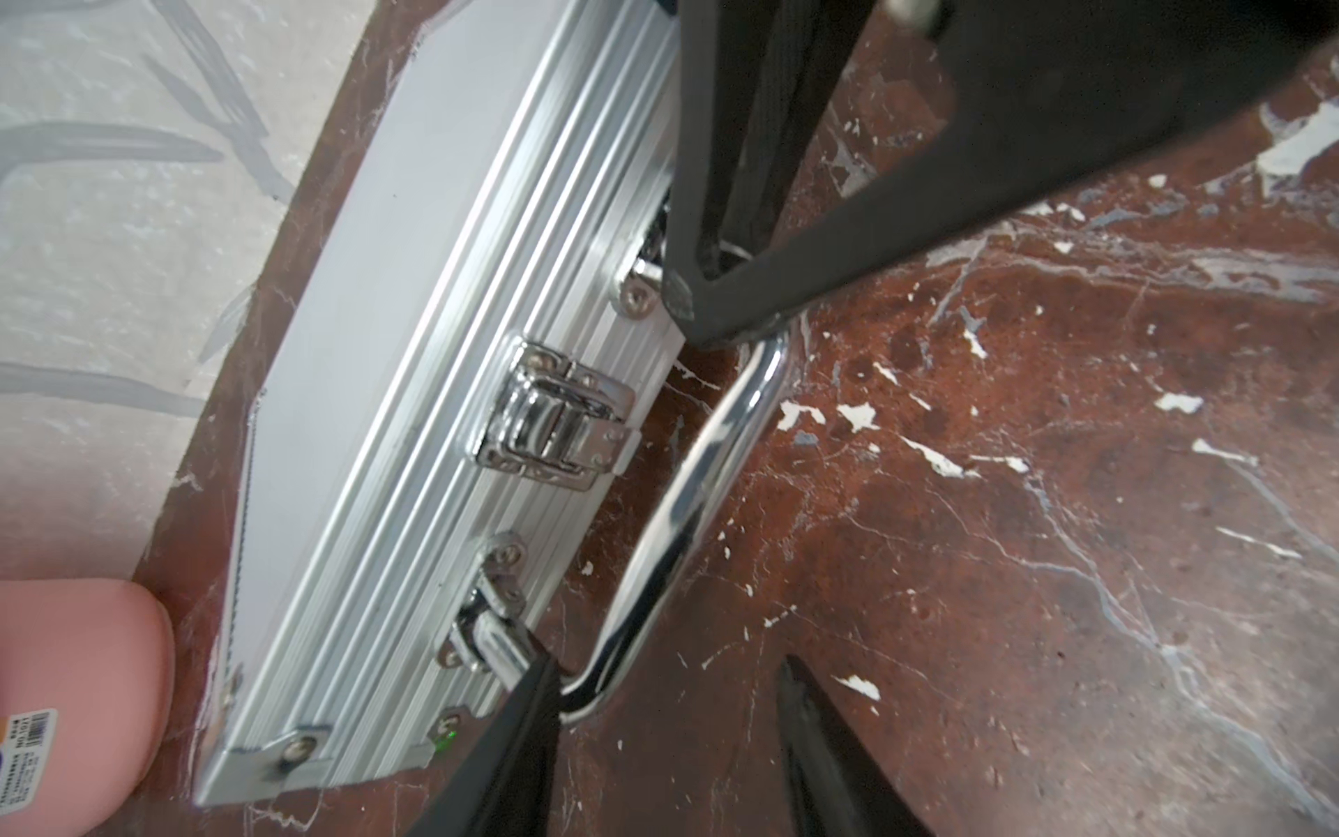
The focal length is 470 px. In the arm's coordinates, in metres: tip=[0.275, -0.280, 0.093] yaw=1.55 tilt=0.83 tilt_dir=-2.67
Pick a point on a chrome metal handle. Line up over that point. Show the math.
Chrome metal handle: pixel (713, 463)
Going straight down, the gripper lands at: (776, 619)
Offset right in the image ≈ 0.016 m, ignoring height (the point only appears left of the landing spot because of the viewpoint)
Offset up in the image ≈ 0.039 m
Image right, in the arm's axes = (cos(yaw), sin(yaw)) = (cos(1.55), sin(1.55)) = (0.021, 1.000)
Image up, in the arm's axes = (-sin(yaw), cos(yaw)) = (-1.000, 0.021)
Move = offset right * image right + offset up * image up = 0.016 * (0.021, 1.000) + 0.039 * (-1.000, 0.021) = (-0.039, 0.017) m
New position = tip + move = (0.275, -0.280) + (-0.039, 0.017) = (0.236, -0.263) m
Length of the move = sqrt((-0.039)^2 + 0.017^2) = 0.043 m
Lined up to begin with (within 0.02 m)? 0.043 >= 0.02, so no
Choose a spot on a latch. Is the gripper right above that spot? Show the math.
Latch: pixel (560, 437)
Going straight down, the gripper lands at: (776, 619)
Offset right in the image ≈ -0.028 m
Offset up in the image ≈ 0.049 m
Image right, in the arm's axes = (cos(yaw), sin(yaw)) = (cos(1.55), sin(1.55)) = (0.021, 1.000)
Image up, in the arm's axes = (-sin(yaw), cos(yaw)) = (-1.000, 0.021)
Move = offset right * image right + offset up * image up = -0.028 * (0.021, 1.000) + 0.049 * (-1.000, 0.021) = (-0.050, -0.027) m
New position = tip + move = (0.275, -0.280) + (-0.050, -0.027) = (0.225, -0.307) m
Length of the move = sqrt((-0.050)^2 + (-0.027)^2) = 0.057 m
Lined up (within 0.02 m)? 0.057 >= 0.02, so no
